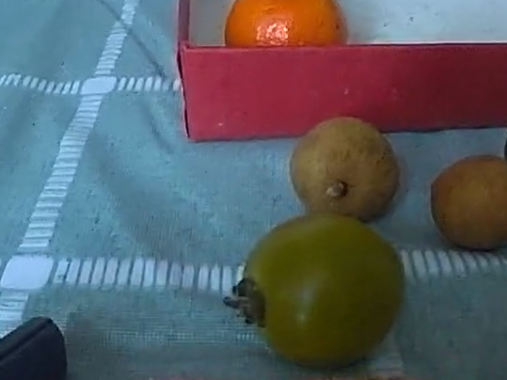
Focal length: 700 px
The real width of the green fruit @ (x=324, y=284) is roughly 3.4cm.
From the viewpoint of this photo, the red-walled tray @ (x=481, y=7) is 32.2cm away.
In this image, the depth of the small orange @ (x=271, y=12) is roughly 23.7cm.
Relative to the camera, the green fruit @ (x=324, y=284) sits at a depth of 13.9cm.
